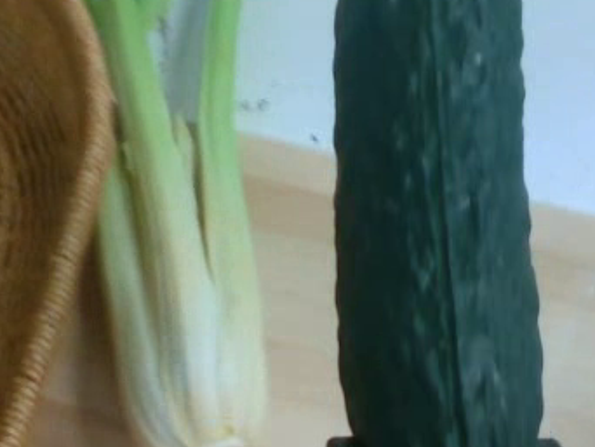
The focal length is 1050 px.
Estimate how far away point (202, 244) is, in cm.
41.2
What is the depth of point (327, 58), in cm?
49.5
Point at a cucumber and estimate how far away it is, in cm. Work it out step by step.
Location: (439, 343)
Endpoints: (338, 278), (533, 268)
Span in pixels = sqrt((533 - 338)^2 + (278 - 268)^2) = 195 px
Real span ≈ 3.0 cm
Depth = focal length * real span / span in pixels = 1050 * 3.0 / 195 = 16.2 cm
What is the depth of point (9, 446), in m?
0.335
